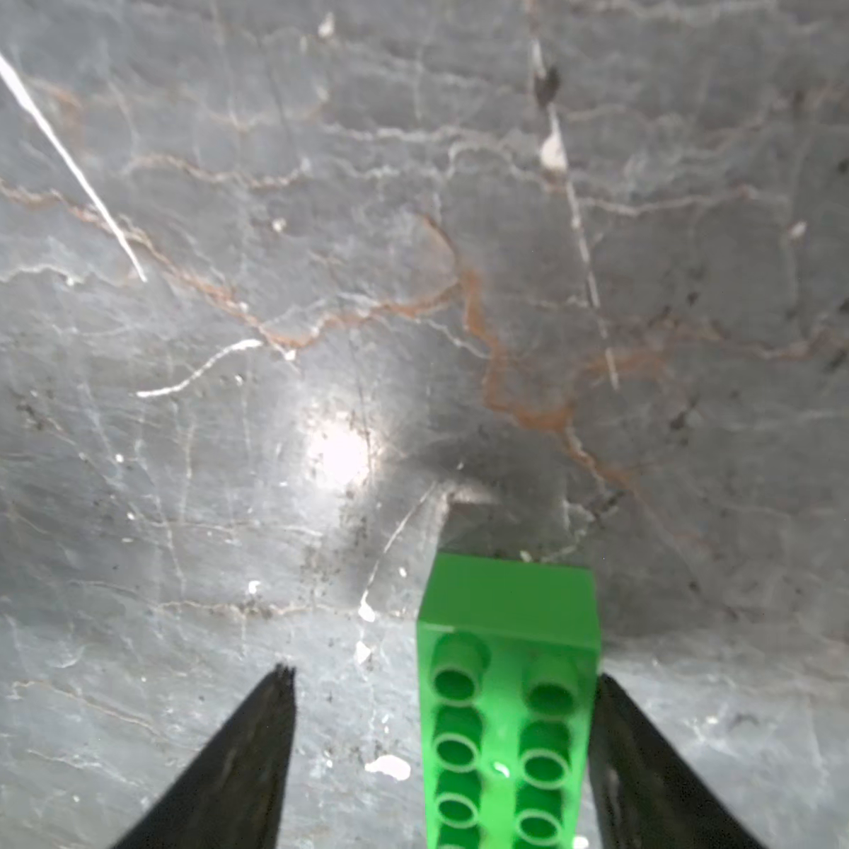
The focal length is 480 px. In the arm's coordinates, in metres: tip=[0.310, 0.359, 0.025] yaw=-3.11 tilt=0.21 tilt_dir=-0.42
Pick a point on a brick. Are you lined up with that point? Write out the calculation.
Brick: at (508, 699)
Going straight down, the gripper lands at: (449, 698)
Offset right in the picture: about 0.011 m
Offset up in the picture: about 0.010 m
Picture right, in the arm's axes = (cos(yaw), sin(yaw)) = (cos(-3.11), sin(-3.11)) = (-1.000, -0.032)
Picture up, in the arm's axes = (-sin(yaw), cos(yaw)) = (0.032, -1.000)
Move = offset right * picture right + offset up * picture up = 0.011 * (-1.000, -0.032) + 0.010 * (0.032, -1.000) = (-0.011, -0.010) m
New position = tip + move = (0.310, 0.359) + (-0.011, -0.010) = (0.299, 0.349) m
Distance to move = sqrt((-0.011)^2 + (-0.010)^2) = 0.015 m
Lined up (within 0.02 m)? 0.015 < 0.02, so yes
